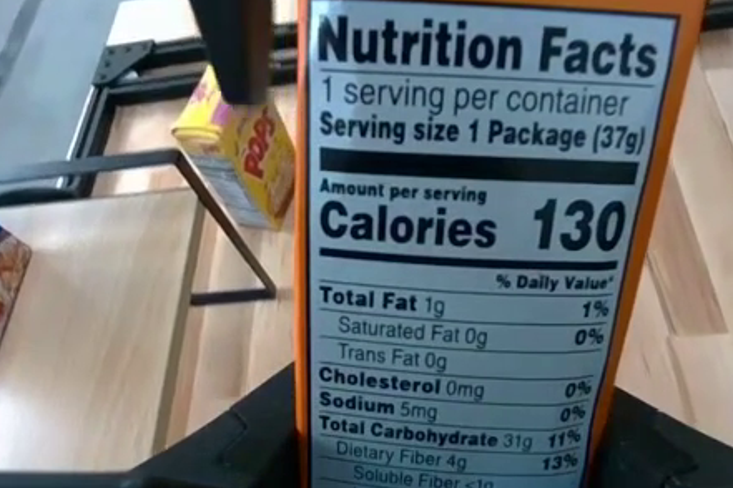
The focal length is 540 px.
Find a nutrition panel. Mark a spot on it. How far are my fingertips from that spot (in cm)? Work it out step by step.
Where the fingertips would meet: pixel (434, 369), depth ≈ 11.0 cm
Nutrition panel: pixel (464, 304), depth ≈ 6.2 cm
Forward = object depth - fingertip depth = 6.2 - 11.0 = -4.8 cm
Right of the fingertips ≈ -0.1 cm
Down from the fingertips ≈ -1.6 cm
Distance = sqrt(forward^2 + right^2 + down^2) = sqrt((-4.8)^2 + (-0.1)^2 + (-1.6)^2) = 5.1 cm
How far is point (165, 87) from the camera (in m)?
0.576
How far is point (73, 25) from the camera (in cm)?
218.6
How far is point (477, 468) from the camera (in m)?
0.070
